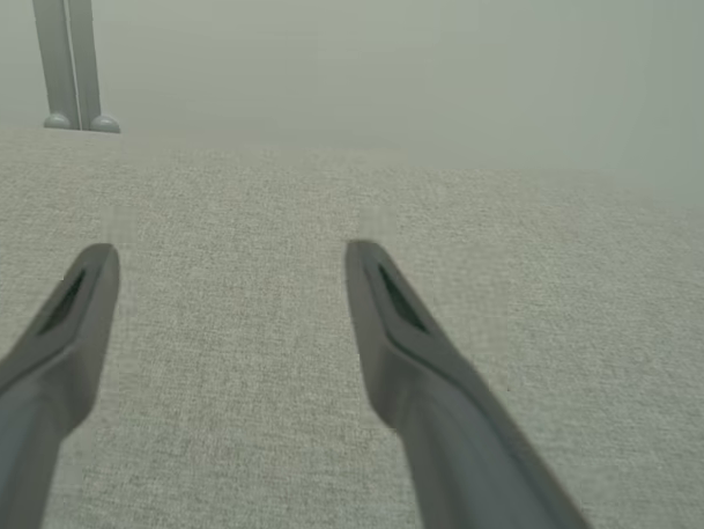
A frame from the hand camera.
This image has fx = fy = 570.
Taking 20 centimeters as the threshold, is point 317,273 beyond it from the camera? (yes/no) Yes
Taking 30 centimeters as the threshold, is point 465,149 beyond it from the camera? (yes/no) Yes
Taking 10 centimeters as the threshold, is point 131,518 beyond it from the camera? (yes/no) Yes
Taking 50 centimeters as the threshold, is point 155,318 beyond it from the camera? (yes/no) No
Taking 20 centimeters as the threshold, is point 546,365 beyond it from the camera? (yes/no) Yes
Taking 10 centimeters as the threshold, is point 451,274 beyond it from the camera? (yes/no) Yes
